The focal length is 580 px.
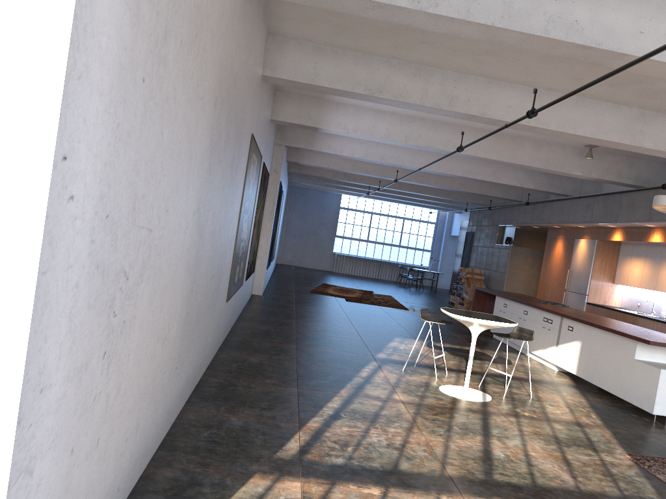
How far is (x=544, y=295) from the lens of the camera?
14857 mm

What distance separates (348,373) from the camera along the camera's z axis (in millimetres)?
6941

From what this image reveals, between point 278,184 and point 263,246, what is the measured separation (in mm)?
1448

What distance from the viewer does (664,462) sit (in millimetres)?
5350

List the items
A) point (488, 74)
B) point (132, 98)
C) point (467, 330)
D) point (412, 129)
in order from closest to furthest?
point (132, 98), point (488, 74), point (412, 129), point (467, 330)

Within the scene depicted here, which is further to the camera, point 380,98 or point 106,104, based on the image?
point 380,98

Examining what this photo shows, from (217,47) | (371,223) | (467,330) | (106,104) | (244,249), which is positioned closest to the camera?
(106,104)

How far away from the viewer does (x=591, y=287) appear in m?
12.7

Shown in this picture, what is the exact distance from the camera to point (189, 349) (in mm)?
4665

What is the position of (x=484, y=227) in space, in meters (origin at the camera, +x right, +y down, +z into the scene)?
(4.14, -1.15, 18.83)

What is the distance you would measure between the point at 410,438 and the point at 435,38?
4304mm

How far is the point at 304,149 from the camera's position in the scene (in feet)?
43.5

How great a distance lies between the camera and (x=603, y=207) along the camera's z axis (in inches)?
462

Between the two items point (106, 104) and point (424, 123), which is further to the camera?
point (424, 123)

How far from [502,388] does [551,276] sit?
7919mm

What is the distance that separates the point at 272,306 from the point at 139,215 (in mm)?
9303

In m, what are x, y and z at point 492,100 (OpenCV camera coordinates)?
(1.78, -2.13, 7.59)

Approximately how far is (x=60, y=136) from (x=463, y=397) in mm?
5768

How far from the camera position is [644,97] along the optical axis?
7.33 metres

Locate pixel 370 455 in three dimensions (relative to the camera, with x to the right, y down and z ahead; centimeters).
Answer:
(10, 147, 437)

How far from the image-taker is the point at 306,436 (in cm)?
455

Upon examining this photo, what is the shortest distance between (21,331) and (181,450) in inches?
102

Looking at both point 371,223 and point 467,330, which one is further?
point 371,223
